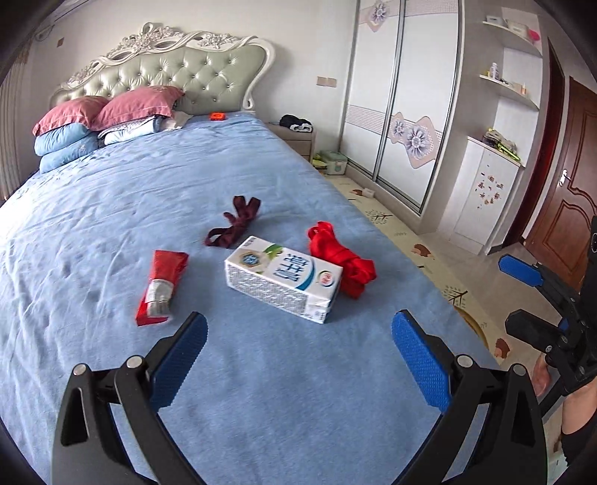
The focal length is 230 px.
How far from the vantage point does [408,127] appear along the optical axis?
1.29m

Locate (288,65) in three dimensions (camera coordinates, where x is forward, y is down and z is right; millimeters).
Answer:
(1503, -1582, -96)

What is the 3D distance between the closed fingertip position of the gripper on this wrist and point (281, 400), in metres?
0.09

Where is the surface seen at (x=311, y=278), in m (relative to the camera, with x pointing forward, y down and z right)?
(0.215, 0.027, 0.011)

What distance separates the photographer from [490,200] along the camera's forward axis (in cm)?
106.2

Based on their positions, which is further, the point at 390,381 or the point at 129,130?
the point at 129,130

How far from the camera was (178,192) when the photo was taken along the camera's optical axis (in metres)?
0.42

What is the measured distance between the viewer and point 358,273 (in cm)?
24.1

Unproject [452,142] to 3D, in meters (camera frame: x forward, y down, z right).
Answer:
(1.021, -0.629, 0.899)

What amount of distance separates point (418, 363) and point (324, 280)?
141 millimetres

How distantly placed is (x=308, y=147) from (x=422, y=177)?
903 millimetres

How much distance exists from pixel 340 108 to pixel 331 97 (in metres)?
0.15

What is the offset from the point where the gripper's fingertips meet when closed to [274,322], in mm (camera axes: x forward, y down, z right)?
(83, 35, -25)

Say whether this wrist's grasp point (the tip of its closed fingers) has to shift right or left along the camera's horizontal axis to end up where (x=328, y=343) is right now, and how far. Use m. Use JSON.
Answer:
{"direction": "right", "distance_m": 0.027}

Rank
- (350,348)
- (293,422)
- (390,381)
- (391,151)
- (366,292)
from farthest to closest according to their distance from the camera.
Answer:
(391,151) → (366,292) → (350,348) → (390,381) → (293,422)

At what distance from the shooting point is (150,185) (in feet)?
1.48

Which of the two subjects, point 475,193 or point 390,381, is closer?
point 390,381

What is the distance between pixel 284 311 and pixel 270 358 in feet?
0.18

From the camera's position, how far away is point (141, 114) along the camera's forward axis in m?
0.97

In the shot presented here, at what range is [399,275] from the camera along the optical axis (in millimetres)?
292

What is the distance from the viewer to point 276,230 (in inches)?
13.54

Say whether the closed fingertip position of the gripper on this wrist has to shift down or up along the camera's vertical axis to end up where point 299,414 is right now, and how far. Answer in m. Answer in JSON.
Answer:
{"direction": "down", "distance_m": 0.091}

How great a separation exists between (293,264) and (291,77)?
6.680 feet

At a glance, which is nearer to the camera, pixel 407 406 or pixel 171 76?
pixel 407 406

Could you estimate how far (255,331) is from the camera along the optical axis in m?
0.20

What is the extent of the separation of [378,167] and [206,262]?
1.73 meters

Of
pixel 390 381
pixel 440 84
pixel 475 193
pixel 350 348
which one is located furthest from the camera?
pixel 475 193
